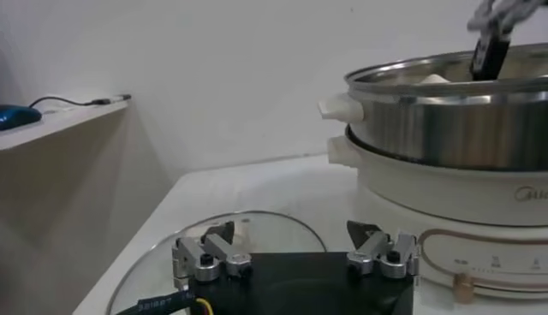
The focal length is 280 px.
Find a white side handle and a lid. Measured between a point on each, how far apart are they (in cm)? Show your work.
White side handle: pixel (341, 109), depth ~ 31.9 cm
Lid: pixel (269, 232), depth ~ 44.1 cm
Gap across the image ~ 19.1 cm
Depth gap = 44.1 - 31.9 = 12.2 cm
Straight-line distance = sqrt(gap across the image**2 + depth gap**2) = sqrt(19.1**2 + 12.2**2) = 22.7 cm
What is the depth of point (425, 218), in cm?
28.3
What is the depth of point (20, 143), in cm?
41.9
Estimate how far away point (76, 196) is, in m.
0.791
